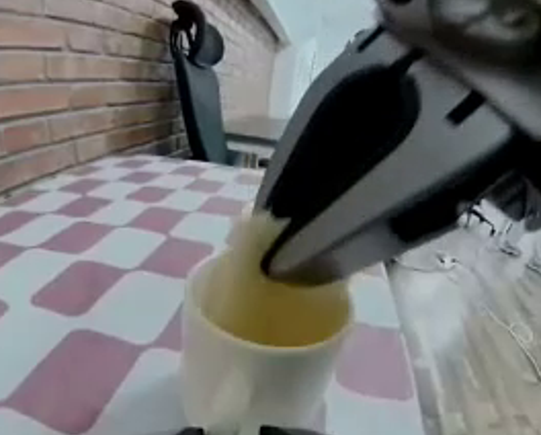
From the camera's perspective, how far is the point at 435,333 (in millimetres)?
1539

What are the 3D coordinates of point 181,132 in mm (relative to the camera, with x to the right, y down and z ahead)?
(-334, -334, 1168)

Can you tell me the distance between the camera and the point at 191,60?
2.785 ft

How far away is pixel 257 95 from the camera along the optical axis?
96.35 inches

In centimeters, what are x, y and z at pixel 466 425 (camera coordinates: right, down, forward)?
(83.3, 80.2, 99.4)

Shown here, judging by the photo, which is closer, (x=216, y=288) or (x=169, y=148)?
(x=216, y=288)

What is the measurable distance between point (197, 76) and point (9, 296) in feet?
2.716

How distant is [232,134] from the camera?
134.0 cm

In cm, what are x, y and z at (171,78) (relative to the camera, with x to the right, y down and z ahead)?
(-32.4, -47.9, 101.0)

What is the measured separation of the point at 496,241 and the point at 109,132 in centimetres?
383.8

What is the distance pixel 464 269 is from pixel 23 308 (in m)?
2.831

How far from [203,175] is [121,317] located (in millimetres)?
471

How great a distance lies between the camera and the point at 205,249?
1.210 feet

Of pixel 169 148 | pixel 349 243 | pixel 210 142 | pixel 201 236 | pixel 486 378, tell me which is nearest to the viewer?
pixel 349 243

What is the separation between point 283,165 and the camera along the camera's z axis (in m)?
0.146

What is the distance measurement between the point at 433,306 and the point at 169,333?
77.02 inches

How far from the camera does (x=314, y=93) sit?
0.152 metres

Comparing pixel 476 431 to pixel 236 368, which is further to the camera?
pixel 476 431

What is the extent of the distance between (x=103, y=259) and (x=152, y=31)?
810mm

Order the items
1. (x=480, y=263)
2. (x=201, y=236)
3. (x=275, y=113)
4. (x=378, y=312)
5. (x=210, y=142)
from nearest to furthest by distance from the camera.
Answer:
1. (x=378, y=312)
2. (x=201, y=236)
3. (x=210, y=142)
4. (x=480, y=263)
5. (x=275, y=113)

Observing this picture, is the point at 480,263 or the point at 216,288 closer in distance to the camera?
the point at 216,288

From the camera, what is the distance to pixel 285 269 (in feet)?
0.417

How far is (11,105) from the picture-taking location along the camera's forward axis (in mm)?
428
